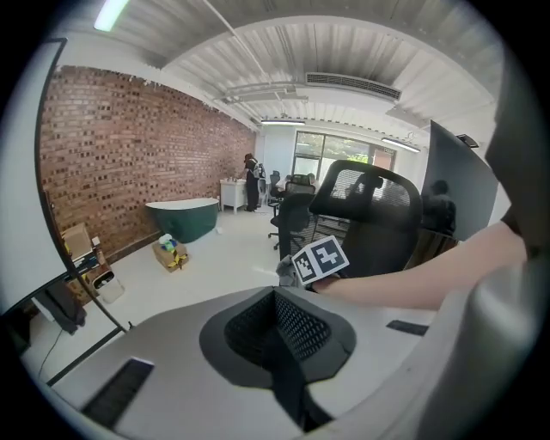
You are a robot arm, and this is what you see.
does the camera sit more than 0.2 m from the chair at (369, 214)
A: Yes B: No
A
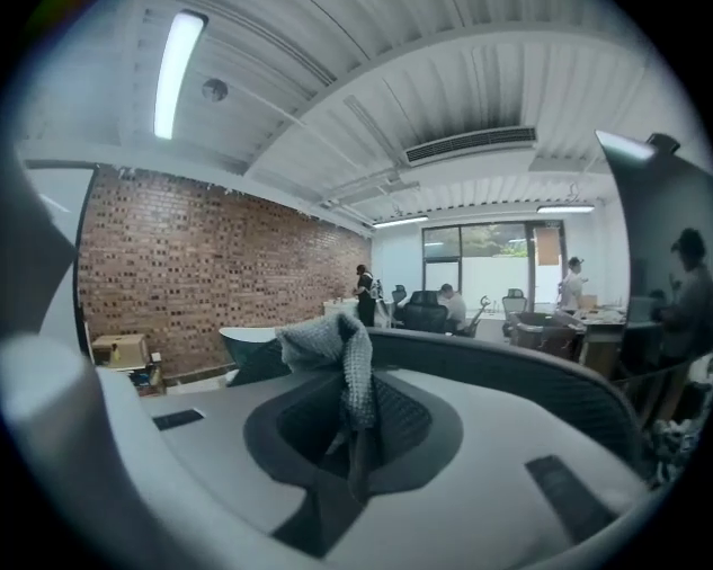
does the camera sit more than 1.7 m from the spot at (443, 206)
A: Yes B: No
A
